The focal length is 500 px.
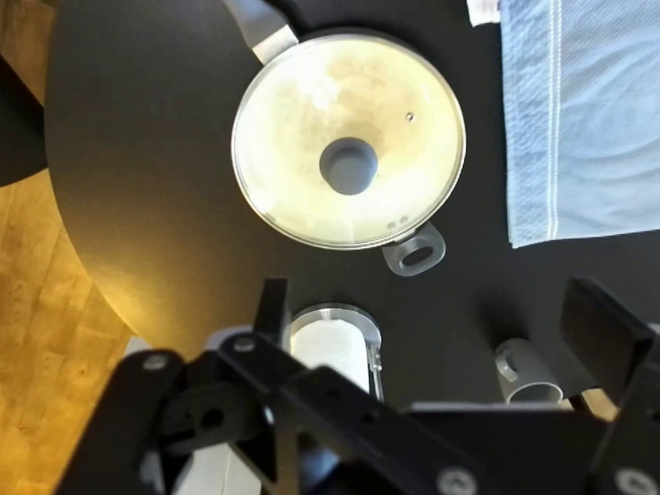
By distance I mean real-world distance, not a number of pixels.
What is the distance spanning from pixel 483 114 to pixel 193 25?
14.14 inches

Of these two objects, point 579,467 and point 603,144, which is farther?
point 603,144

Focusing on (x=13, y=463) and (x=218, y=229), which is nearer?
(x=218, y=229)

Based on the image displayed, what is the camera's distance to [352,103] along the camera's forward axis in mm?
606

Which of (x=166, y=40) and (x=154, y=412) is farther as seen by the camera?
(x=166, y=40)

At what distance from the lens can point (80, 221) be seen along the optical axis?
0.713 meters

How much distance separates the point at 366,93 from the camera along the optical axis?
59.8 centimetres

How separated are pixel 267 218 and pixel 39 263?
4.977 ft

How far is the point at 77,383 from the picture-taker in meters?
2.181

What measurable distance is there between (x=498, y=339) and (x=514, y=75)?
46.0 cm

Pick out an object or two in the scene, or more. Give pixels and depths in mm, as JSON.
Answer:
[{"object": "pan handle", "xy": [256, 23], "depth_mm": 532}, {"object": "lid", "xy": [289, 171], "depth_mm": 651}]

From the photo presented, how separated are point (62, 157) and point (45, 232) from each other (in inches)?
49.08

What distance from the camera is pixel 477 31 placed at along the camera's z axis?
1.877 feet

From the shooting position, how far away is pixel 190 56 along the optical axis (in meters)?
0.584

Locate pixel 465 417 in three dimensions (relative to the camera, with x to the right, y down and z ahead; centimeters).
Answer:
(2.6, 3.2, 9.5)

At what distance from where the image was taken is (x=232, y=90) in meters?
0.607

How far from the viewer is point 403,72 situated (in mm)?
559

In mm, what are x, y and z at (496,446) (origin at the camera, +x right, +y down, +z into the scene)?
(29, 34, 87)
